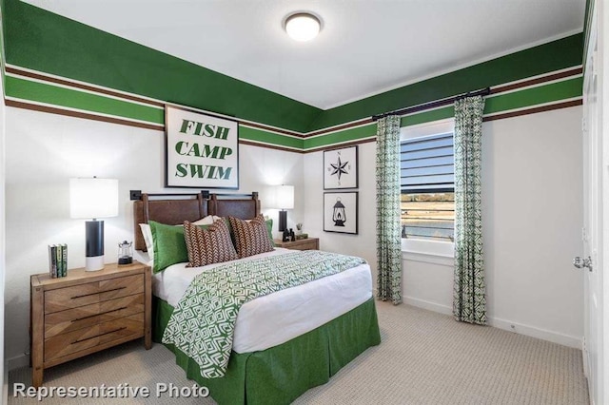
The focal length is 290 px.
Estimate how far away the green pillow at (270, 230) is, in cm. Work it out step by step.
Edge pixels: (269, 218), (272, 246)
Physical size ≈ 35.1 cm
Size in the image = √((272 - 269)² + (246 - 218)²) = 28 px
Depth = focal length × physical size / size in the image = 290 × 35.1 / 28 = 363.5 cm
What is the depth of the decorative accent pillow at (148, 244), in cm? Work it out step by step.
Edge pixels: (142, 223), (153, 261)
Physical size ≈ 39.7 cm
Size in the image = √((153 - 142)² + (261 - 223)²) = 40 px
Depth = focal length × physical size / size in the image = 290 × 39.7 / 40 = 287.8 cm
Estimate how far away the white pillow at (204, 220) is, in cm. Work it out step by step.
Edge pixels: (191, 223), (220, 217)
Physical size ≈ 33.8 cm
Size in the image = √((220 - 191)² + (223 - 217)²) = 30 px
Depth = focal length × physical size / size in the image = 290 × 33.8 / 30 = 326.7 cm
